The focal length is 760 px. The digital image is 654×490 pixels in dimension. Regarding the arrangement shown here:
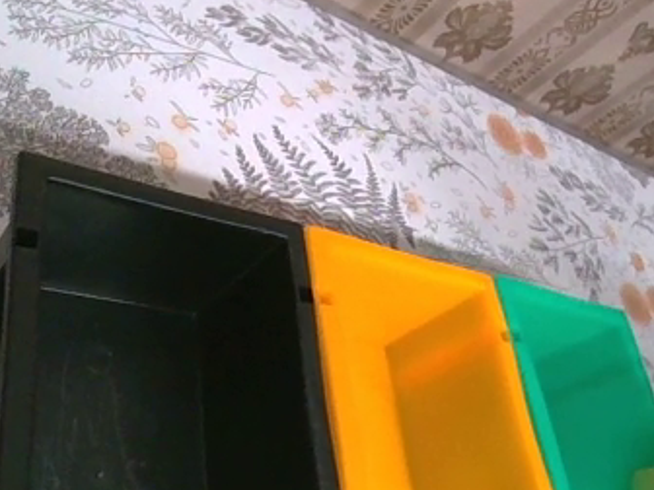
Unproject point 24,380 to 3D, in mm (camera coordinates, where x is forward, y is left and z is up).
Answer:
(218, 89, -40)

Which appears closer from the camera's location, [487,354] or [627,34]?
[487,354]

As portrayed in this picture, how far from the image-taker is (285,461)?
282 mm

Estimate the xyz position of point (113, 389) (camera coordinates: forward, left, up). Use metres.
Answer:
(0.311, 0.089, -0.061)

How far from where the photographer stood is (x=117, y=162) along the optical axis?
37.7 centimetres

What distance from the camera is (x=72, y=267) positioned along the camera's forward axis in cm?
30.5

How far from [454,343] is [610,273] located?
1.009ft

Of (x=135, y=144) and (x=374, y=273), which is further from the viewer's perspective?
(x=135, y=144)

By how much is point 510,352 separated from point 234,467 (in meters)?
0.148

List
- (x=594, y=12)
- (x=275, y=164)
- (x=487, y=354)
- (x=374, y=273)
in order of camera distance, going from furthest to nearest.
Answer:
(x=594, y=12), (x=275, y=164), (x=487, y=354), (x=374, y=273)

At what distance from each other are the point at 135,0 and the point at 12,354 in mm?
279

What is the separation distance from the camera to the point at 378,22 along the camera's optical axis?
2.043ft

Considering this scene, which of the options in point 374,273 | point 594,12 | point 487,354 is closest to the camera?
point 374,273

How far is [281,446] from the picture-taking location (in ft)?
0.938

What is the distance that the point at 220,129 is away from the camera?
43.2cm

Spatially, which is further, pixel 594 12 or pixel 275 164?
pixel 594 12

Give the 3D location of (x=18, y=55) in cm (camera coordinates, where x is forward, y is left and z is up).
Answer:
(36.9, 15.2, 9.3)

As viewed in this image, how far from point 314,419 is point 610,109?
589 millimetres

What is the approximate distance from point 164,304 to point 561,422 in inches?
10.52

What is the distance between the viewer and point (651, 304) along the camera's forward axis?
66.3 centimetres

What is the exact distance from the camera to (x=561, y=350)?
18.50 inches

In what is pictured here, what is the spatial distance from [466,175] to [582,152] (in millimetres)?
200

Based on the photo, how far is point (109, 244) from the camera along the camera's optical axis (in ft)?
0.975
